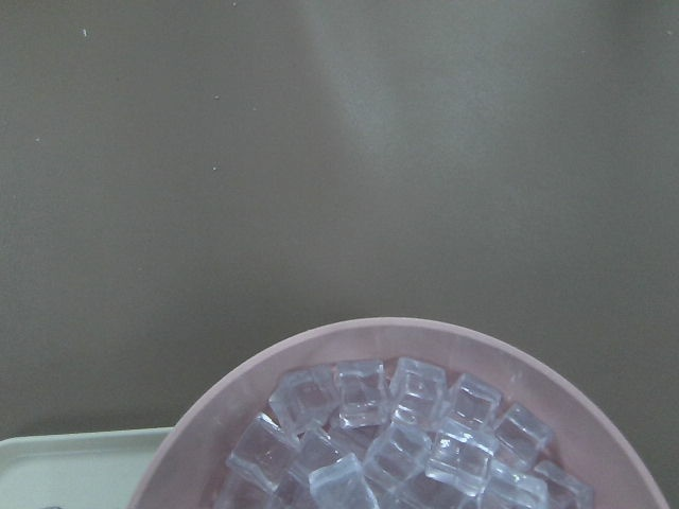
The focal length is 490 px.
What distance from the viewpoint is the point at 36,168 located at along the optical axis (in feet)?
1.073

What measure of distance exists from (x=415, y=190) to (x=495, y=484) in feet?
0.609

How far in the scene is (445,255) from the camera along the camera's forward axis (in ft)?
1.019

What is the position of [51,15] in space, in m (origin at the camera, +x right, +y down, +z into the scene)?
(-0.218, -0.184, 0.371)

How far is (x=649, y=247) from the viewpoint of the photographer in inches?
12.33

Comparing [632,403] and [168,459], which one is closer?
[168,459]

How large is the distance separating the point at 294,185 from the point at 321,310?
0.086 m

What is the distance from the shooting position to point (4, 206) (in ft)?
1.042

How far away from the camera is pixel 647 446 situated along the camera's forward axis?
27.3 centimetres

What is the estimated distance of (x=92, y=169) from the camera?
32.7cm

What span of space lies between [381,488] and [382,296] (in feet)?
0.395

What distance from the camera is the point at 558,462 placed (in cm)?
20.2

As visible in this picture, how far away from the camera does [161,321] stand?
11.58 inches

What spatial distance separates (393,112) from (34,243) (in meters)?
0.249

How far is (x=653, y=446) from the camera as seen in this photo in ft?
0.895

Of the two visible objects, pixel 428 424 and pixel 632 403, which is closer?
pixel 428 424

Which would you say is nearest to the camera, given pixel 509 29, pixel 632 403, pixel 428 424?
pixel 428 424

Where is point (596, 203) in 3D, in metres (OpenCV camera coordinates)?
(0.168, -0.036, 0.323)

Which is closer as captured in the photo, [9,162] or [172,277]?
[172,277]

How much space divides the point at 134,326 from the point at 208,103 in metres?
0.161

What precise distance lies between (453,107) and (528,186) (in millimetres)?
76

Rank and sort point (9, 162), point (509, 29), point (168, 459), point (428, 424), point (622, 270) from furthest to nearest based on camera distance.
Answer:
1. point (509, 29)
2. point (9, 162)
3. point (622, 270)
4. point (428, 424)
5. point (168, 459)

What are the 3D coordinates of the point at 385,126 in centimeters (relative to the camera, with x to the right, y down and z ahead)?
(3.2, -9.0, 34.1)
